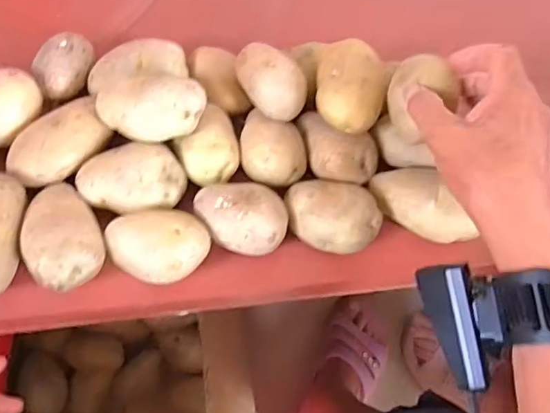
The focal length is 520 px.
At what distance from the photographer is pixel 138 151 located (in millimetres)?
366

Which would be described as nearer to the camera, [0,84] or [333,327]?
[0,84]

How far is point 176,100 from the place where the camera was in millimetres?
354

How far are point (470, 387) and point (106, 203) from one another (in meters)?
0.261

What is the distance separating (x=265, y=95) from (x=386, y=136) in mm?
102

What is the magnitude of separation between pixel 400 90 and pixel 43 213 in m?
0.260

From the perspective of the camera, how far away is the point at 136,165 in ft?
1.178

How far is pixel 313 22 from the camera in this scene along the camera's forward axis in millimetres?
491

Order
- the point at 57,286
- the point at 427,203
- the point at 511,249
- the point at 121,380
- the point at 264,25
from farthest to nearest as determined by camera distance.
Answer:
the point at 121,380, the point at 264,25, the point at 427,203, the point at 57,286, the point at 511,249

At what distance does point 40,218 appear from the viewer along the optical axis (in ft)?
1.133

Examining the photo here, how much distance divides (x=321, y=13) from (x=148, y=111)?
0.231 meters

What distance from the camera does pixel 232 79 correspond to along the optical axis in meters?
0.401

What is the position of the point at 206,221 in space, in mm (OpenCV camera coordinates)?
(-48, 10, 359)

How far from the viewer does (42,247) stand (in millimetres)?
331

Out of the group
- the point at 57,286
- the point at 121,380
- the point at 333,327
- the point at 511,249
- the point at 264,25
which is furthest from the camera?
the point at 333,327

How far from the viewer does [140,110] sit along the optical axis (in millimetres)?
352

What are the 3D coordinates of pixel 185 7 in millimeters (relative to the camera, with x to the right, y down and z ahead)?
(-88, -196, 492)

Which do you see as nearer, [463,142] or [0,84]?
[463,142]

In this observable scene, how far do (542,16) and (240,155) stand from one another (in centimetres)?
35.6

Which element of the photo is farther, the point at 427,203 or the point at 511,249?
the point at 427,203

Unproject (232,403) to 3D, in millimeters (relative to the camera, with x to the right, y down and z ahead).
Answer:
(-40, 179, 488)

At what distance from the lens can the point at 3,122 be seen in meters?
0.373

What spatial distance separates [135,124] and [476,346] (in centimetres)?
25.7
